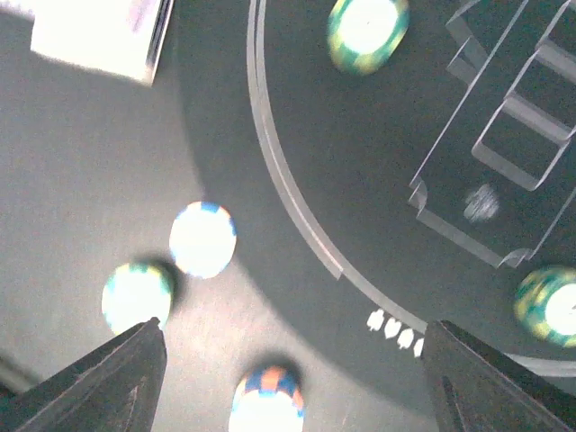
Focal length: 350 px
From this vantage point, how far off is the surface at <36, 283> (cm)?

Measured from the camera, the surface at <36, 283> is 21.9 cm away.

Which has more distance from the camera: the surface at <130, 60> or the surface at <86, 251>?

Between the surface at <86, 251> and the surface at <130, 60>, the one lying at greater depth is the surface at <86, 251>.

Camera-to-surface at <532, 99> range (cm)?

As far as I can tell, the surface at <532, 99> is 20.6 cm from the camera.

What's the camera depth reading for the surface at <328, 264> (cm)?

Measured from the camera, the surface at <328, 264> is 21.4 cm away.

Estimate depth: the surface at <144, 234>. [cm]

From the viewpoint of this photo, the surface at <144, 234> is 21.6 cm away.

